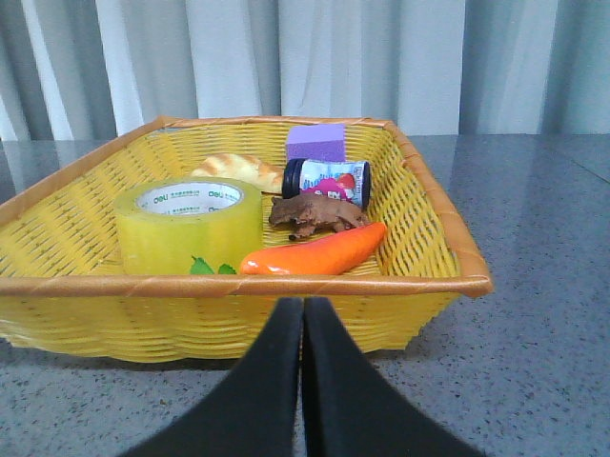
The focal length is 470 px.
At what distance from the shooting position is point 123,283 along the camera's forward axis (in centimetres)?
20.6

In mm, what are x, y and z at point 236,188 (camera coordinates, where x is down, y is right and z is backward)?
(-23, -53, -379)

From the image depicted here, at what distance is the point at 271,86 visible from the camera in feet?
2.319

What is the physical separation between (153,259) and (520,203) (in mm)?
363

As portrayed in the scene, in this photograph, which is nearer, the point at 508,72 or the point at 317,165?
the point at 317,165

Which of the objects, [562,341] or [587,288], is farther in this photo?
[587,288]

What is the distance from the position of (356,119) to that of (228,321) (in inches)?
15.16

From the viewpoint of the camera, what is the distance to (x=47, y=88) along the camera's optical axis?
2.293ft

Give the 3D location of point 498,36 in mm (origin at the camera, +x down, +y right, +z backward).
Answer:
(-252, 273, -660)

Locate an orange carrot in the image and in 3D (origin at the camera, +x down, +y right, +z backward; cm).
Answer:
(315, 252), at (2.3, 0.9, -30.7)

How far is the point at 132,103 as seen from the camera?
0.699m

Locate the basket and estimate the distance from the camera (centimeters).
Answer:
[229,285], 20.7 centimeters

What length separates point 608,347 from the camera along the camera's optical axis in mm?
281

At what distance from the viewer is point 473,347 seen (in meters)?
0.282

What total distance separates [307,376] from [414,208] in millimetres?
265

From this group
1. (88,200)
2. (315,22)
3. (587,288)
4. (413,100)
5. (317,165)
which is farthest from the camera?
(413,100)

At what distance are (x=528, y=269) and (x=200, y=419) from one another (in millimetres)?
355

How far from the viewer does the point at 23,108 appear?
74.4 cm

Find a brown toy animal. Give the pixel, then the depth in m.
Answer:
(315,212), 0.393 m

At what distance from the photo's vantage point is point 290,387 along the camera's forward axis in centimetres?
7.4
